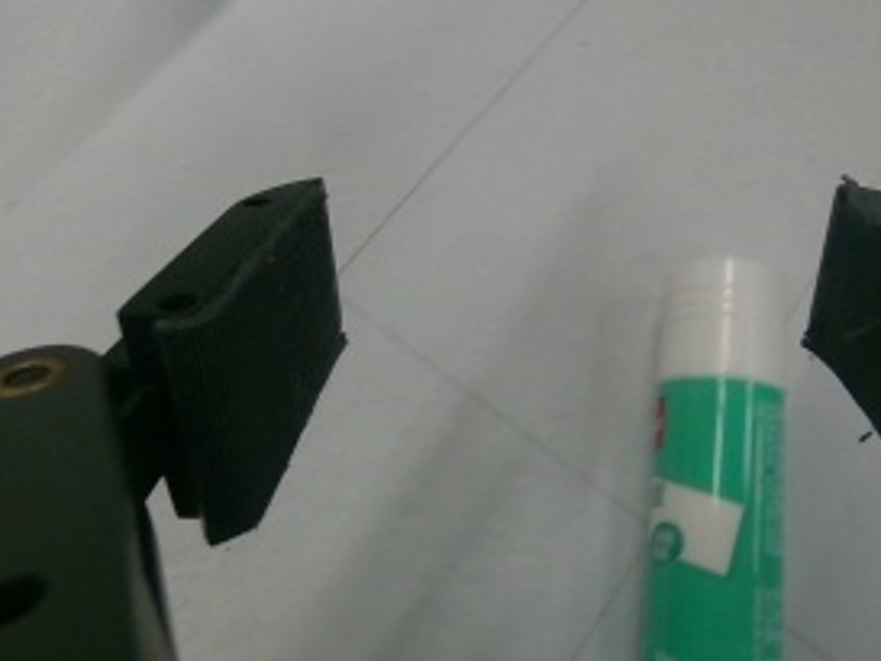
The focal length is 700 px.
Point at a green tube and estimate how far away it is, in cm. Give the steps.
Position in the image: (711, 640)
Edges: (655, 467), (778, 473)
Span in the image = √((778 - 655)² + (473 - 467)²) = 123 px
Physical span ≈ 2.2 cm
Distance from the camera = focal length · physical span / span in the image = 700 · 2.2 / 123 = 12.5 cm
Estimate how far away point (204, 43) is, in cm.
19.1
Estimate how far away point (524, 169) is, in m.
0.177
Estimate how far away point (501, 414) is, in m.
0.156
